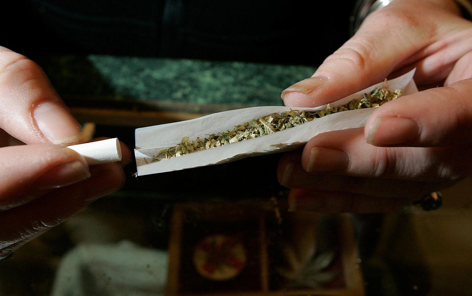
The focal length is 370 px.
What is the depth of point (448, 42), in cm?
17.9
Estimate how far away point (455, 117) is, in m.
0.119
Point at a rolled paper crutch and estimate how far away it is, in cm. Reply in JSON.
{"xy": [99, 151], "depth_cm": 12.3}
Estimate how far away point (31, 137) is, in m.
0.133
